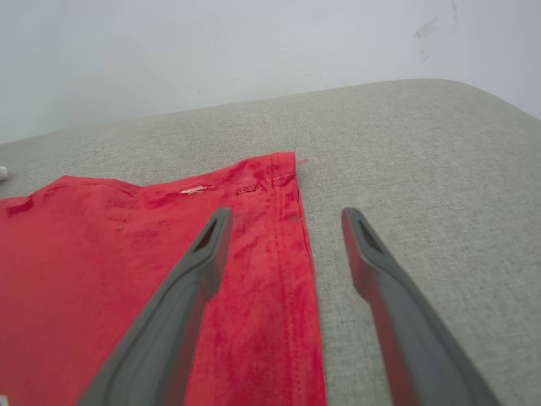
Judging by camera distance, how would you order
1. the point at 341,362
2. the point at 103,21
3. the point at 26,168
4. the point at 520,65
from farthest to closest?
the point at 520,65
the point at 103,21
the point at 26,168
the point at 341,362

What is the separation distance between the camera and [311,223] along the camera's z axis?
0.585 feet

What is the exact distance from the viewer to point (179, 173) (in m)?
0.24

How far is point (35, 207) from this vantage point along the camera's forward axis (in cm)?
22.3

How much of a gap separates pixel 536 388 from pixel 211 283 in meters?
0.14

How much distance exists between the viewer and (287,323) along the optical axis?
5.22 inches

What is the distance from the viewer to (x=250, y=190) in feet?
0.65

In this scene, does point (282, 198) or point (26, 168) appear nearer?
point (282, 198)

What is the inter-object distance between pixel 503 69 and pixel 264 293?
71.1 centimetres

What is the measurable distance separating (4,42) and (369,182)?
2.074ft

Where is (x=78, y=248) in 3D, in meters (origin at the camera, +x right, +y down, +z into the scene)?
(-0.126, 0.030, 0.184)

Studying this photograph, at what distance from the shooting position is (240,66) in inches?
19.93

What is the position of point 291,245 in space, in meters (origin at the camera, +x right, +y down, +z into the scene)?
(0.012, 0.025, 0.164)

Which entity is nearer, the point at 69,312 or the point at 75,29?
the point at 69,312

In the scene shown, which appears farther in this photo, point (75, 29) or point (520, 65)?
point (520, 65)

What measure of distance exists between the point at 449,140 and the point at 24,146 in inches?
19.51

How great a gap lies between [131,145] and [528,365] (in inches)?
13.85

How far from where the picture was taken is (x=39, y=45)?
18.14 inches

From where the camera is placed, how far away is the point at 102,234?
0.18 m

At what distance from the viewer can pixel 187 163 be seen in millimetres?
253

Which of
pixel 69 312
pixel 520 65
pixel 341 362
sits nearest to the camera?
pixel 341 362

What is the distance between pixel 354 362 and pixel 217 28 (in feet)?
1.71

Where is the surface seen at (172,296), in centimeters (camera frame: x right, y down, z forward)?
(-2.5, 2.4, 7.1)
